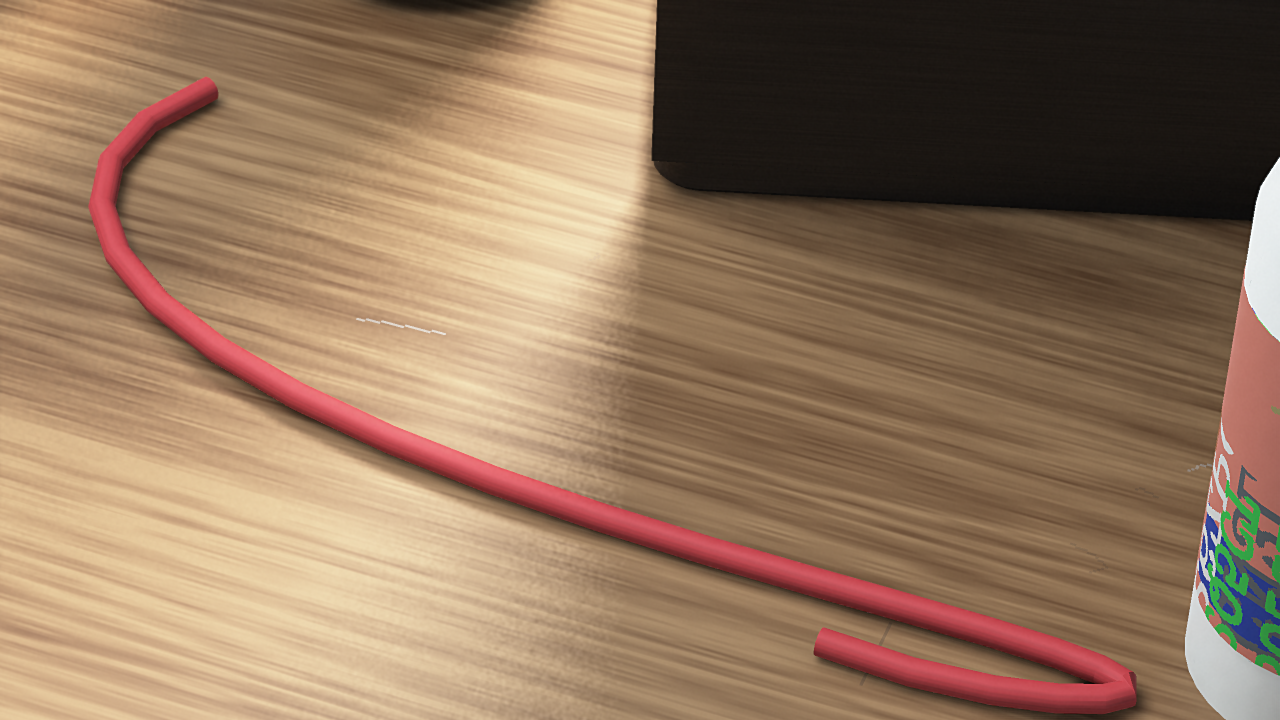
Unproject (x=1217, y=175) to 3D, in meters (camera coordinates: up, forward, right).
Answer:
(0.033, 0.727, 0.102)

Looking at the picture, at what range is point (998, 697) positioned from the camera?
64.0cm

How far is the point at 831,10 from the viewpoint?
703mm

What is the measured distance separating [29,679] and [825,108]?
17.7 centimetres

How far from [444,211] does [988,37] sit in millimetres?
103

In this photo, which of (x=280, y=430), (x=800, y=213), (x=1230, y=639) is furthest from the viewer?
(x=800, y=213)

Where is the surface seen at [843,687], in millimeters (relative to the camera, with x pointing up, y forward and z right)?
(-52, 645, 32)

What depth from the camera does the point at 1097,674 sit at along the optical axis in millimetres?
644

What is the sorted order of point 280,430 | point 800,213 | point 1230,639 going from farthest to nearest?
1. point 800,213
2. point 280,430
3. point 1230,639

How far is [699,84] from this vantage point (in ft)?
2.353

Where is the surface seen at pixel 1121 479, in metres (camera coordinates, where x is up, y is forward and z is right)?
(-0.020, 0.684, 0.080)

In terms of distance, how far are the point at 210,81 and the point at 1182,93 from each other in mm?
178

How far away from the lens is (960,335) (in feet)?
2.332

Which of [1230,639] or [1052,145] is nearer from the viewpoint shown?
[1230,639]

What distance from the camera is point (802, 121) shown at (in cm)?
72.2

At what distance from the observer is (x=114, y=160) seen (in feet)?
2.407

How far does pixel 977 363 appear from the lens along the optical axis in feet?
2.314

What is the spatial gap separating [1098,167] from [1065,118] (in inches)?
0.53

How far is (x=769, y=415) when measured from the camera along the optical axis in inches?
27.30

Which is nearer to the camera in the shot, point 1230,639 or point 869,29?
point 1230,639
